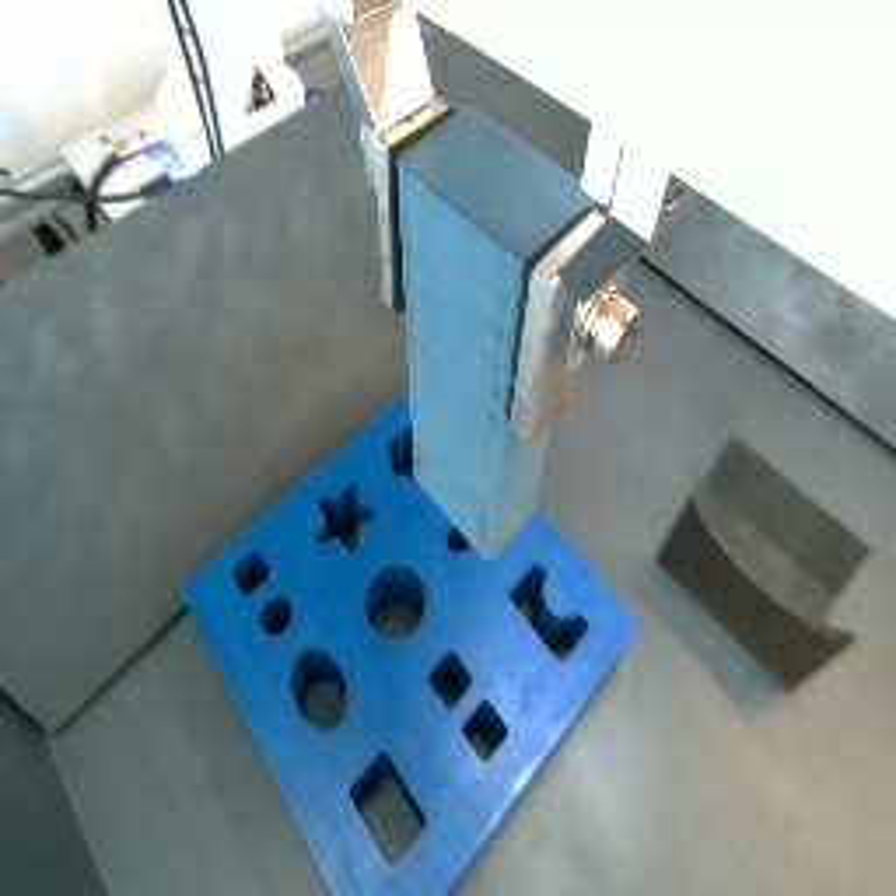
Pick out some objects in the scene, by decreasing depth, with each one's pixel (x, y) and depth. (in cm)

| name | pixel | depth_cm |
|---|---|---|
| gray curved block | [750, 547] | 45.7 |
| blue shape sorting board | [400, 687] | 35.6 |

